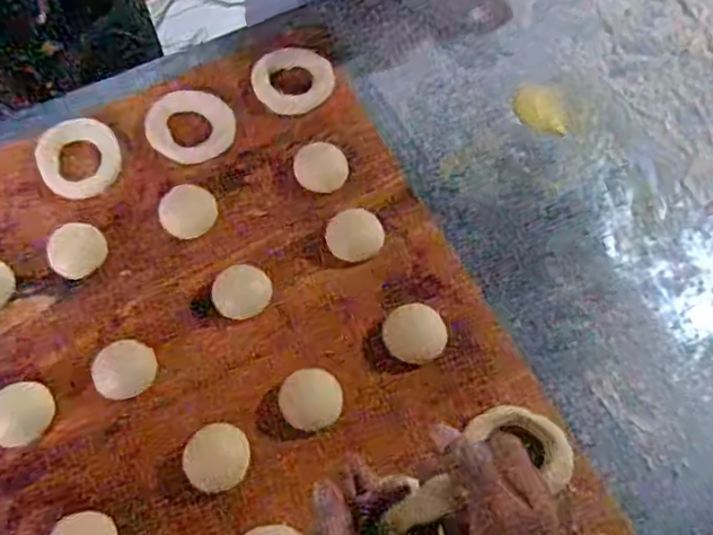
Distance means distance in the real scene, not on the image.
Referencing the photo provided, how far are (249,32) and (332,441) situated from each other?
415 millimetres

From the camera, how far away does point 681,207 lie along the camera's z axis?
609 millimetres

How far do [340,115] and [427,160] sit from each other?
9.3 centimetres

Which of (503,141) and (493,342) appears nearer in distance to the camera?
(493,342)

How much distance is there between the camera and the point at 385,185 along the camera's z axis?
60.8cm

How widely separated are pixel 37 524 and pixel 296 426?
7.79 inches

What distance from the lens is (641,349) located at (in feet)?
1.818

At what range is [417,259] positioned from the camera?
0.578 m

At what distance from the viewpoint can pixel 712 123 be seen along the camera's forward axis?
0.650 metres

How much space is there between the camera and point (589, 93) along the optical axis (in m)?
0.659

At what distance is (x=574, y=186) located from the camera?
615mm

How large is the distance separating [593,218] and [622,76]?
0.169 metres

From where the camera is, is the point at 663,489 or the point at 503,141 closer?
the point at 663,489

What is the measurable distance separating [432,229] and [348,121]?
13.7cm

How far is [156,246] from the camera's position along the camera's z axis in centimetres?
58.5

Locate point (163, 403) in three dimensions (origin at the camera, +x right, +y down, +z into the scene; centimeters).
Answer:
(-15.1, 10.6, 53.7)

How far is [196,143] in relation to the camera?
0.635 meters

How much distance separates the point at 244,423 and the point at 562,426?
24.5 centimetres

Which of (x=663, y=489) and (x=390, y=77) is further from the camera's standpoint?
(x=390, y=77)

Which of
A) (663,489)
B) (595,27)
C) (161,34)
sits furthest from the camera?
(161,34)

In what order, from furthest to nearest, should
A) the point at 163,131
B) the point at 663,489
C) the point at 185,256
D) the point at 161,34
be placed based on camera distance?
the point at 161,34 > the point at 163,131 > the point at 185,256 > the point at 663,489

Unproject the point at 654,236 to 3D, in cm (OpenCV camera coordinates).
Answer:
(26.0, -2.7, 59.8)

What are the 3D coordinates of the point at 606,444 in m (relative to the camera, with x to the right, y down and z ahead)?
(0.190, 0.134, 0.522)
